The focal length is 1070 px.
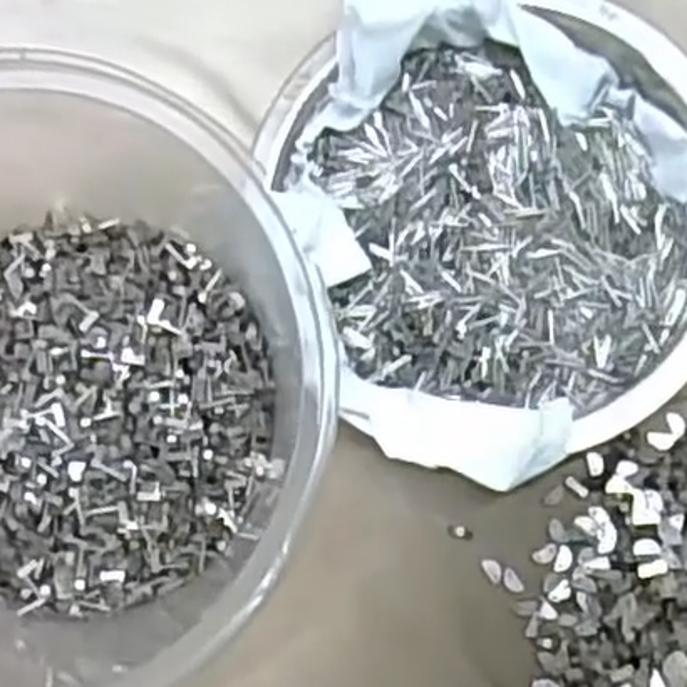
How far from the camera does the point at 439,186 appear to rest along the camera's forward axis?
285 millimetres

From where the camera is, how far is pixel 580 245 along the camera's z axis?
0.282m

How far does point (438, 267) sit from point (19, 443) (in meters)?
0.115

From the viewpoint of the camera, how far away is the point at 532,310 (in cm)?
27.9

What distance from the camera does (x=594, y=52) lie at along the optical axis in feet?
0.938

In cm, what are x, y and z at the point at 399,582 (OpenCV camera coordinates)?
(1.4, 6.0, 27.2)

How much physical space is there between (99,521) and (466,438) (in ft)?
0.309

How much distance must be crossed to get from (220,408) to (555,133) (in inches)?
4.53

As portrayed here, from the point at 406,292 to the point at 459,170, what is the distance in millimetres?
36

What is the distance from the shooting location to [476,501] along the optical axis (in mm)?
274

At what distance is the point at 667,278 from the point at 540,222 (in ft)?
0.118

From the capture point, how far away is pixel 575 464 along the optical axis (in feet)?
0.900

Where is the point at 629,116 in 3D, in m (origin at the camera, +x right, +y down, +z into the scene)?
(0.076, -0.061, 0.289)

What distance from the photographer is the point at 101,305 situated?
0.268 metres

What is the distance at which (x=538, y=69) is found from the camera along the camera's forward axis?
283mm

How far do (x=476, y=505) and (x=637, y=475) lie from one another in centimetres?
4.1

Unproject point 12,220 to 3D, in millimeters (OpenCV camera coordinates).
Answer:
(-87, -32, 279)

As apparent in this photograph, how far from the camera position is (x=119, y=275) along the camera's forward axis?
0.273m
